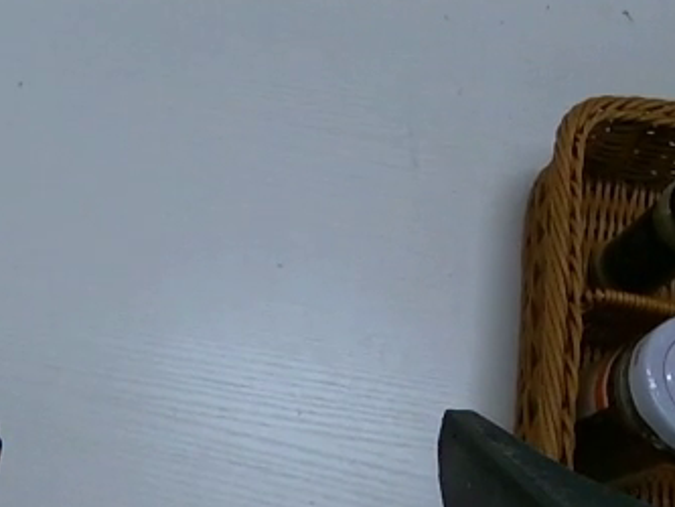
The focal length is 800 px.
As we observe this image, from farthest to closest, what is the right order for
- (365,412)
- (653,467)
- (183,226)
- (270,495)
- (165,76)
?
(165,76) → (183,226) → (365,412) → (270,495) → (653,467)

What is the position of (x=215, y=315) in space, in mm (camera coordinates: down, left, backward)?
(34, 67, -432)

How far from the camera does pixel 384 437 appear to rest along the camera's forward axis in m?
0.418

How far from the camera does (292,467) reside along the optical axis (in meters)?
0.402

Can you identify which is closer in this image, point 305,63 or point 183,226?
point 183,226

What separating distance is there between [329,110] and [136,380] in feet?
0.679

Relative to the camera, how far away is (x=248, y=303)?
17.26 inches

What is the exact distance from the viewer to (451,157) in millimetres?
503

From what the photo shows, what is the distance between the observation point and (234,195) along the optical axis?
0.467 metres

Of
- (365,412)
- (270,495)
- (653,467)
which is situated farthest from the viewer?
(365,412)

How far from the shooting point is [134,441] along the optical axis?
0.394 m

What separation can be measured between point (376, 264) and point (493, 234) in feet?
0.244

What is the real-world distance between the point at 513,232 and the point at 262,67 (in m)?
0.184

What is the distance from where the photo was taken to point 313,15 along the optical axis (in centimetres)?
53.6

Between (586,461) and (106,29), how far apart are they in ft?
1.241

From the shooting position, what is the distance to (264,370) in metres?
0.423

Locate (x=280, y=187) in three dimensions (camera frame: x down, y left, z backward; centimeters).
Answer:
(-3.8, 3.4, -47.4)

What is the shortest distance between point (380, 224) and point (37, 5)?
260mm

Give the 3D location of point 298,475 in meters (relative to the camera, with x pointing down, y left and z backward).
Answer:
(0.114, 0.020, -0.401)

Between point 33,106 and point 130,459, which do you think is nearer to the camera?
point 130,459

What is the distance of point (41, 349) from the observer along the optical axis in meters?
0.407

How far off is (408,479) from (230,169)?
205 millimetres
